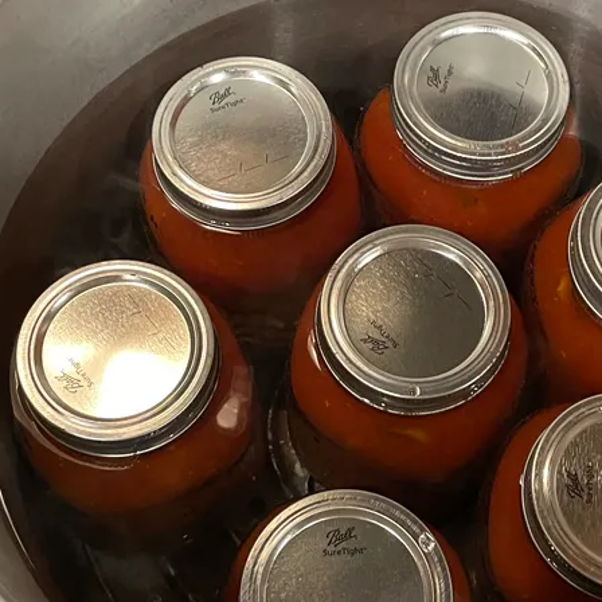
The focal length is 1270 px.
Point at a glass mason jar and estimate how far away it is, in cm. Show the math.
Pixel: (407, 370)
Edges: (382, 493), (437, 229)
Span in pixels = sqrt((437 - 382)^2 + (493 - 229)^2) = 270 px
Actual span ≈ 10.1 cm
Depth = focal length * actual span / span in pixels = 1270 * 10.1 / 270 = 47.5 cm
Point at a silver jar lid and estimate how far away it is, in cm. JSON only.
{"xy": [346, 601], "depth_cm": 42.9}
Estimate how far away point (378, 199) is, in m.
0.544
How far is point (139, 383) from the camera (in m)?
0.450
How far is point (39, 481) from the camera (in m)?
0.484
